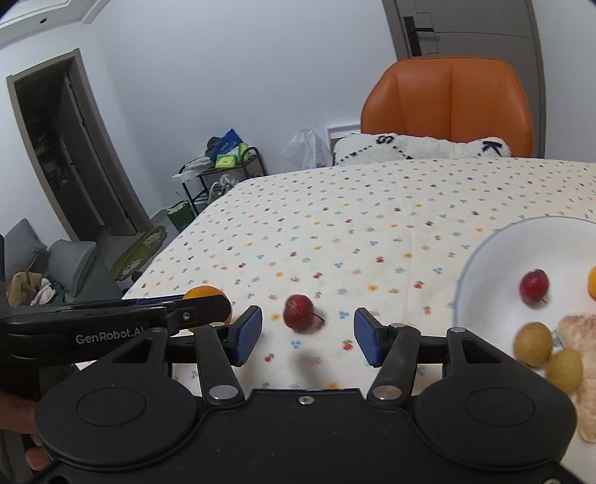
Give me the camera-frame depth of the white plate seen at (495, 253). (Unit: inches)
6.4

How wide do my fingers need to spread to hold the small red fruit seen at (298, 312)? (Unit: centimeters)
2.1

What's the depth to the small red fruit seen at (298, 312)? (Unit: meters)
0.195

